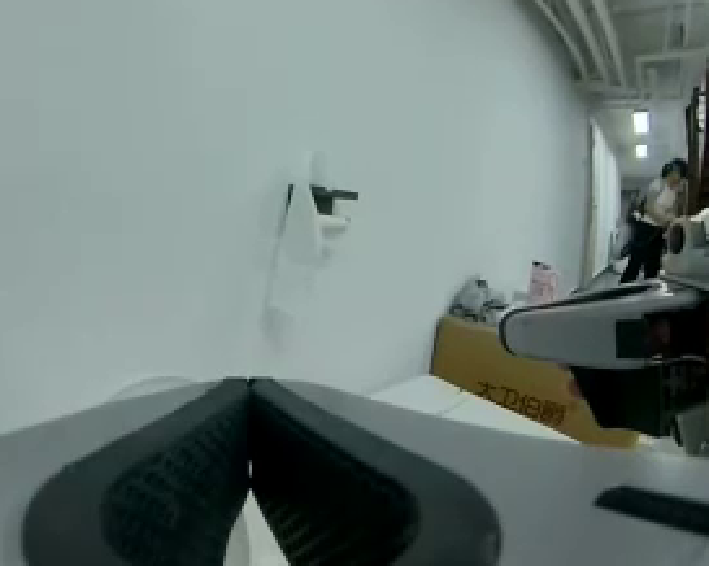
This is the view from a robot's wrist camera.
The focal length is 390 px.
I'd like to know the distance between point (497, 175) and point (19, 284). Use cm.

about 208.2 cm

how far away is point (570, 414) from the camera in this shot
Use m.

about 1.431 m

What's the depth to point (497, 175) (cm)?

about 203.0 cm

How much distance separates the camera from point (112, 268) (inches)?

about 26.1 in

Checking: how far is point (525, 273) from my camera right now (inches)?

about 106.2 in

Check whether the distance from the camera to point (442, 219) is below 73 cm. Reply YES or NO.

NO

